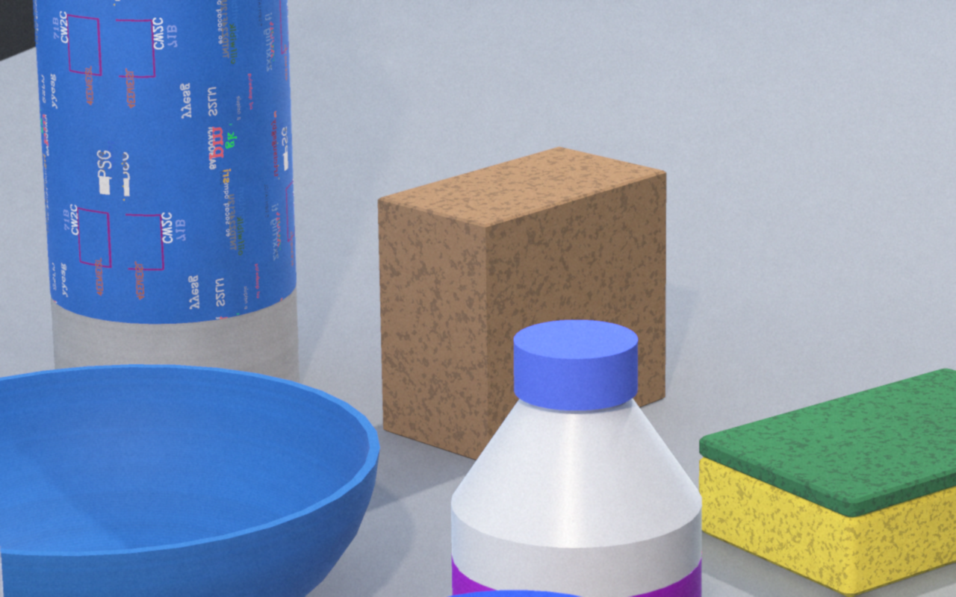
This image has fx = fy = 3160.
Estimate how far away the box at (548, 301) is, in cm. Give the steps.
Real span ≈ 10.4 cm
Edges: (380, 306), (666, 299)
Span in the image = √((666 − 380)² + (306 − 299)²) = 286 px
Depth = focal length × real span ÷ span in the image = 3160 × 10.4 ÷ 286 = 114.9 cm
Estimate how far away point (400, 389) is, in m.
1.092
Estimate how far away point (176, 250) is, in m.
1.085
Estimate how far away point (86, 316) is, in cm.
110.2
